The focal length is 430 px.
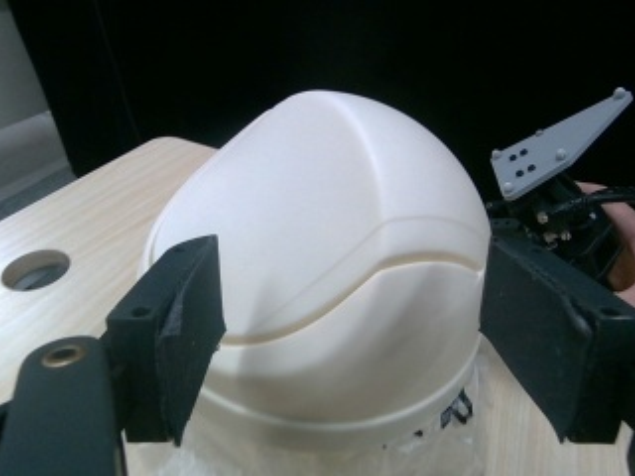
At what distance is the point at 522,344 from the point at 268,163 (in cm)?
10.0

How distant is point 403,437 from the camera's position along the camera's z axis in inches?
5.46

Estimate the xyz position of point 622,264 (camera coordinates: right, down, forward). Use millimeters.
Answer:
(191, 17, 272)

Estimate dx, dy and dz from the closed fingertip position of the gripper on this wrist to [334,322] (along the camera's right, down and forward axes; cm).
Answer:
(-0.4, 1.6, 0.3)

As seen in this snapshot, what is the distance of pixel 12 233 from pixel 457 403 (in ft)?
1.297

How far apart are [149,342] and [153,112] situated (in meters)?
1.328

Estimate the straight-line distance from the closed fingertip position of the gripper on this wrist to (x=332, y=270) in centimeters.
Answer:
0.8

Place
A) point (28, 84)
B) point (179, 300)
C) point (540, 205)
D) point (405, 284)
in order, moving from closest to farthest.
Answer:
point (179, 300) → point (405, 284) → point (540, 205) → point (28, 84)

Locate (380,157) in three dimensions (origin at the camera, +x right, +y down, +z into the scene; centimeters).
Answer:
(1.9, -2.4, 13.0)

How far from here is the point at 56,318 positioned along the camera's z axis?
0.307 m

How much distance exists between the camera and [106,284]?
33.7cm

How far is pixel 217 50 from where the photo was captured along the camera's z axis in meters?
0.987

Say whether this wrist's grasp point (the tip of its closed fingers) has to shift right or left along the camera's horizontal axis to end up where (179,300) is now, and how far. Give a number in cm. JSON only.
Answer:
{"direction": "left", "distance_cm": 3.2}

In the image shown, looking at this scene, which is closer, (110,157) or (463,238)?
(463,238)

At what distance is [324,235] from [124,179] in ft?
1.306

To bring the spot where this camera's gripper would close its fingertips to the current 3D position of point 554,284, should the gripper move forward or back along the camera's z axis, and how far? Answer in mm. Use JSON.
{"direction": "back", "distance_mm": 36}

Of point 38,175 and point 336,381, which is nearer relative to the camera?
point 336,381

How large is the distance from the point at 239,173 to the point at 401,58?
2.190ft

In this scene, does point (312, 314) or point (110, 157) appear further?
point (110, 157)

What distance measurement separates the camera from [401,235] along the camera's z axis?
4.61 inches

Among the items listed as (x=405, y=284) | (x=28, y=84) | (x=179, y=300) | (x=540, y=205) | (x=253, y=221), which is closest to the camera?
(x=179, y=300)

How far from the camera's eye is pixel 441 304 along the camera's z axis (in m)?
0.123

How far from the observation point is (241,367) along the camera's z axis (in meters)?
0.122

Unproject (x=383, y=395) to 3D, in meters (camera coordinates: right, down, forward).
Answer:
(0.019, 0.046, 0.125)

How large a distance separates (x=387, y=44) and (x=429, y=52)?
3.03 inches

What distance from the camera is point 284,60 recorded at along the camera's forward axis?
893 millimetres

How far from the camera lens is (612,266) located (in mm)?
270
